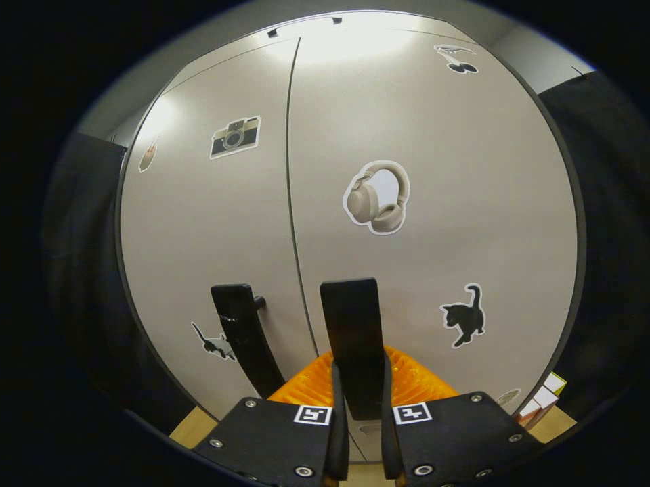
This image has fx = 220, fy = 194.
Input: From this vantage point, how far off is the spot at pixel (390, 361)?
Output: Around 10.7 cm.
Input: Checking: how far is the spot at pixel (453, 397) from my camera right now?
Output: It's roughly 5.5 cm from the lens.
Input: For the spot at pixel (283, 102) and the spot at pixel (324, 399), which is farther from the camera?
Output: The spot at pixel (283, 102), by depth.
Input: What's the camera depth reading for the spot at pixel (238, 382)?
Output: The spot at pixel (238, 382) sits about 16.8 cm away.
Input: Report the depth value at the spot at pixel (268, 184).
Output: Depth: 15.0 cm.
